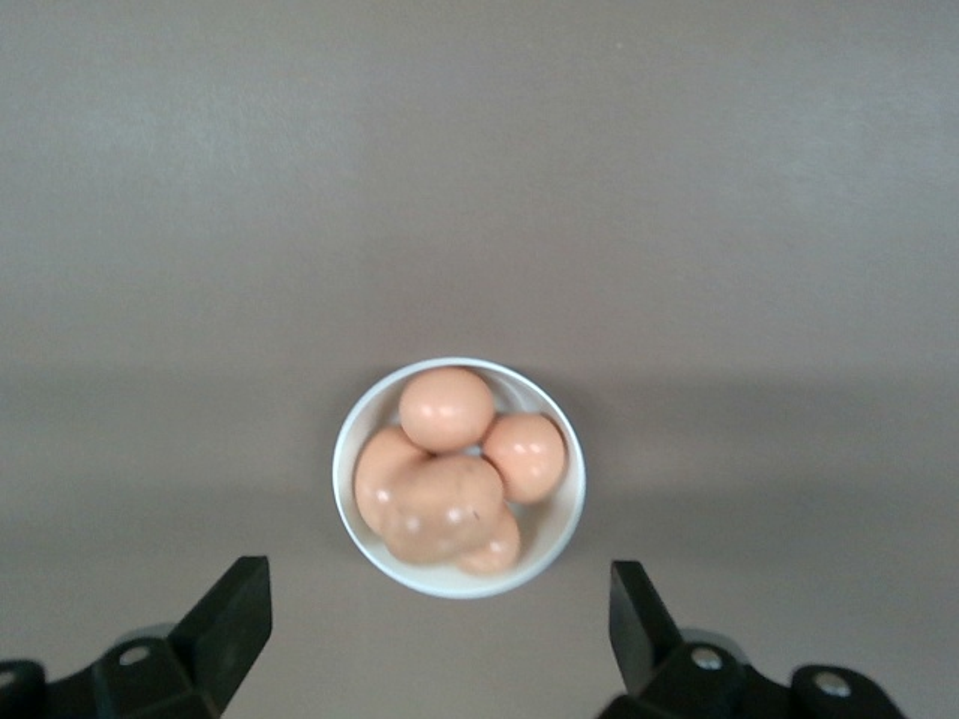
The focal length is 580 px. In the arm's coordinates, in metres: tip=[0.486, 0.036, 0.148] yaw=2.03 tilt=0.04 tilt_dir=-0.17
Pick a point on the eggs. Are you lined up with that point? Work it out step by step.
Eggs: at (448, 480)
Where the gripper would land: (460, 473)
Offset right in the picture ~ -0.005 m
Offset up in the picture ~ -0.002 m
Picture right, in the arm's axes = (cos(yaw), sin(yaw)) = (cos(2.03), sin(2.03)) = (-0.443, 0.896)
Picture up, in the arm's axes = (-sin(yaw), cos(yaw)) = (-0.896, -0.443)
Move = offset right * picture right + offset up * picture up = -0.005 * (-0.443, 0.896) + (-0.002) * (-0.896, -0.443) = (0.004, -0.004) m
Target = tip + move = (0.486, 0.036) + (0.004, -0.004) = (0.490, 0.032) m
Distance to move = sqrt(0.004**2 + (-0.004)**2) = 0.006 m
Lined up (within 0.02 m)? 0.006 < 0.02, so yes
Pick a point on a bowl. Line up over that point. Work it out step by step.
Bowl: at (568, 516)
Where the gripper would land: (460, 473)
Offset right in the picture ~ 0.050 m
Offset up in the picture ~ -0.032 m
Picture right, in the arm's axes = (cos(yaw), sin(yaw)) = (cos(2.03), sin(2.03)) = (-0.443, 0.896)
Picture up, in the arm's axes = (-sin(yaw), cos(yaw)) = (-0.896, -0.443)
Move = offset right * picture right + offset up * picture up = 0.050 * (-0.443, 0.896) + (-0.032) * (-0.896, -0.443) = (0.007, 0.059) m
Target = tip + move = (0.486, 0.036) + (0.007, 0.059) = (0.493, 0.095) m
Distance to move = sqrt(0.007**2 + 0.059**2) = 0.059 m
Lined up already (within 0.02 m)? 0.059 >= 0.02, so no
